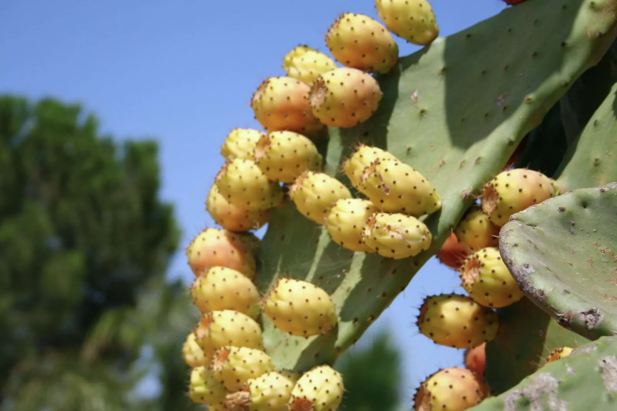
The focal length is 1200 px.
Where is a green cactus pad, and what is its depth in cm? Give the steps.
Pixel: (524, 344)
Edge pixels: (485, 379), (551, 318)
Size in the image = sqrt((551 - 485)^2 + (379 - 318)^2) = 90 px
Actual size ≈ 7.7 cm
Distance from the camera = focal length * actual size / size in the image = 1200 * 7.7 / 90 = 102.7 cm
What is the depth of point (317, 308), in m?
1.048
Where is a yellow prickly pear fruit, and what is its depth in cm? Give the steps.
Pixel: (398, 188)
Edge pixels: (363, 174), (440, 206)
Size in the image = sqrt((440 - 363)^2 + (206 - 174)^2) = 83 px
Actual size ≈ 7.2 cm
Distance from the camera = focal length * actual size / size in the image = 1200 * 7.2 / 83 = 104.1 cm
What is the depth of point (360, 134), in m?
1.175
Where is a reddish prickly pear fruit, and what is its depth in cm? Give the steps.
Pixel: (456, 321)
Edge pixels: (419, 314), (497, 327)
Size in the image = sqrt((497 - 419)^2 + (327 - 314)^2) = 79 px
Actual size ≈ 6.7 cm
Distance from the camera = focal length * actual size / size in the image = 1200 * 6.7 / 79 = 101.8 cm
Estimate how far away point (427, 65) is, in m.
1.165
